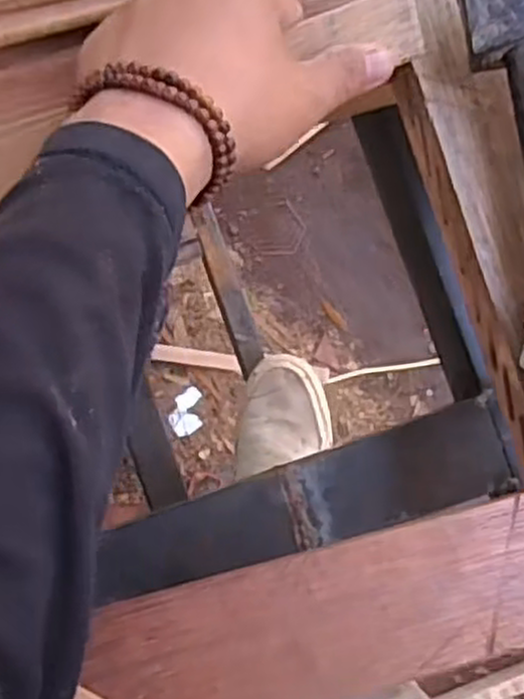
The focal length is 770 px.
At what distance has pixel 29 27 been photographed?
365mm

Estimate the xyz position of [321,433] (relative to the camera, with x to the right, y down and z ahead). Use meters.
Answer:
(0.065, 0.095, 0.850)

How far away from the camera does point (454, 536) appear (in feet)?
1.09

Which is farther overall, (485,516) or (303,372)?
(303,372)

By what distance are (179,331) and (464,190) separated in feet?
3.98

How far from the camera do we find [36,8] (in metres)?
0.36

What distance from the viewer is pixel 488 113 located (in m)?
0.38

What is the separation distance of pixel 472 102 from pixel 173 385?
119.5 cm

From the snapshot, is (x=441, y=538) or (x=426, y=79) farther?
(x=426, y=79)

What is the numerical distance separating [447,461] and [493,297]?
13.3 cm

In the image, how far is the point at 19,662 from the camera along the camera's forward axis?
20.0 centimetres

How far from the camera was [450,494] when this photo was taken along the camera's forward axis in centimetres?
46.1

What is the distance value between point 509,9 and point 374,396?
1263 mm

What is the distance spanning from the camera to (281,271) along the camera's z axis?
1.61 m

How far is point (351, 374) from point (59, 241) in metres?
1.36

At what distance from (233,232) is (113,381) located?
139.0 cm

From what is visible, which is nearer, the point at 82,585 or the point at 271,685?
the point at 82,585

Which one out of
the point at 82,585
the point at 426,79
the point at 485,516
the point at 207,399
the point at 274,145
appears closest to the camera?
the point at 82,585

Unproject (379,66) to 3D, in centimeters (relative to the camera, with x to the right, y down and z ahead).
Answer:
(5.0, -12.1, 34.9)

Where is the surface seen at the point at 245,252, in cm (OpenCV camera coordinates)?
(-3.4, -19.4, 160.9)

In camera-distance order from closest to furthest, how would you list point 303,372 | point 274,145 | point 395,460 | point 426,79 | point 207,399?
point 274,145
point 426,79
point 395,460
point 303,372
point 207,399

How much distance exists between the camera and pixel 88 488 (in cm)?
22.6

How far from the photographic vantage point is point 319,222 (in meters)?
1.62
